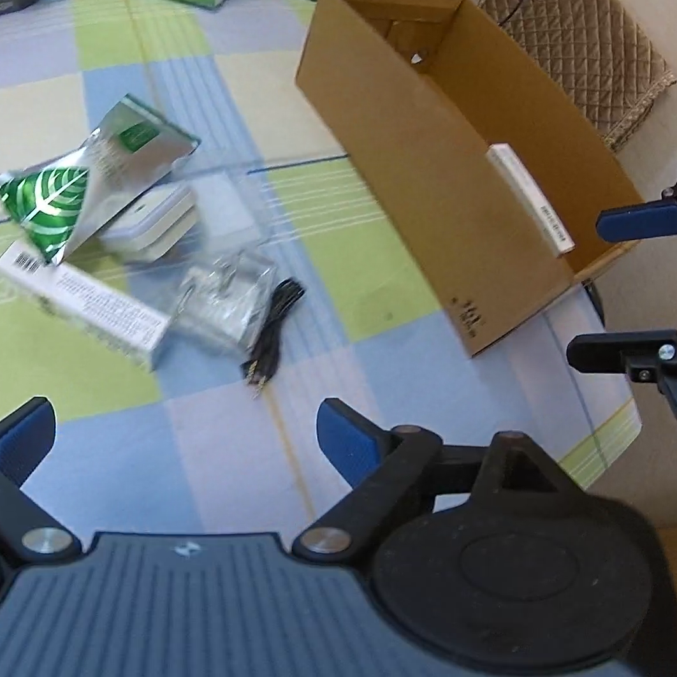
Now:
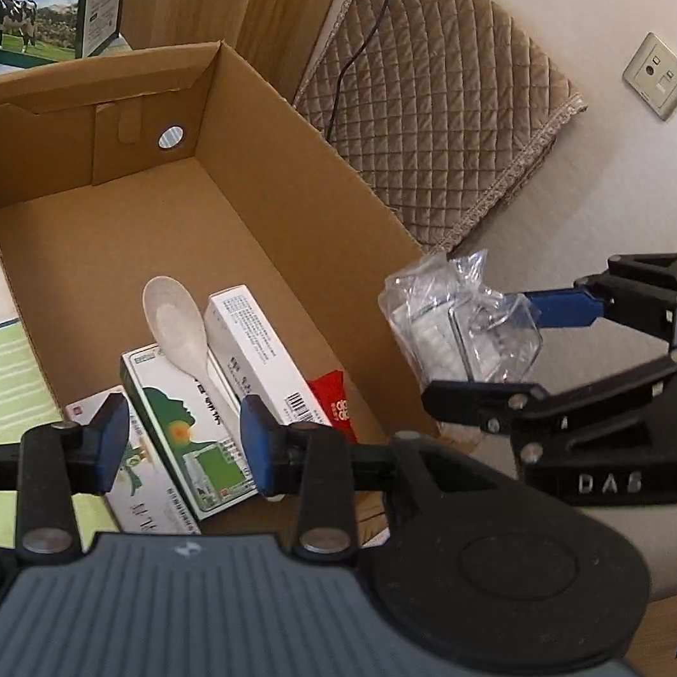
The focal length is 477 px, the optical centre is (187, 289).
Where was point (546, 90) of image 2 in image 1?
[648, 64]
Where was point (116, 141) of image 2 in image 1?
[394, 49]
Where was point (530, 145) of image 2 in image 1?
[636, 105]
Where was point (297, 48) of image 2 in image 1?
hidden
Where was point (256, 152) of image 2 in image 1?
[487, 72]
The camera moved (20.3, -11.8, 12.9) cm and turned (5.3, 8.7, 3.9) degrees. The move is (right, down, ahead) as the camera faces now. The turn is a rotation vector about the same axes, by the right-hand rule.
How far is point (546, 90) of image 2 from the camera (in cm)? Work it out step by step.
Same point in image 1: (648, 64)
Lens distortion: too large to triangulate
Depth by eye: about 44.0 cm
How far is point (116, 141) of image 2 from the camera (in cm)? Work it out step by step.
Same point in image 1: (394, 49)
Lens distortion: too large to triangulate
Depth by eye: about 37.8 cm
